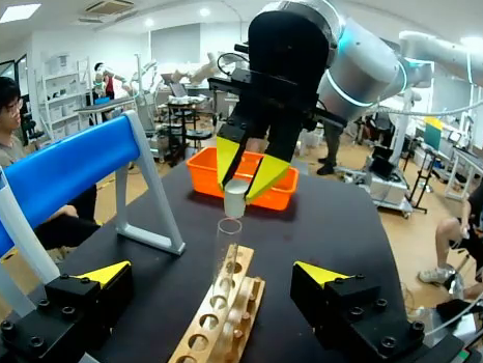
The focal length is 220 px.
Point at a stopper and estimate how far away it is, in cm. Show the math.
Pixel: (236, 199)
Opposite edges: (231, 217), (238, 179)
Apparent span = sqrt((238 - 231)^2 + (217 - 179)^2) = 39 px
Real span ≈ 2.9 cm
Distance from the camera = focal length * real span / apparent span = 220 * 2.9 / 39 = 16.4 cm
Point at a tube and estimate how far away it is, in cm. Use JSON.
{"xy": [228, 242], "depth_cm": 18.0}
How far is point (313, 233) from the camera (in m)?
0.461
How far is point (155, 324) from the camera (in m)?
0.284
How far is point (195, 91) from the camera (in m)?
4.773
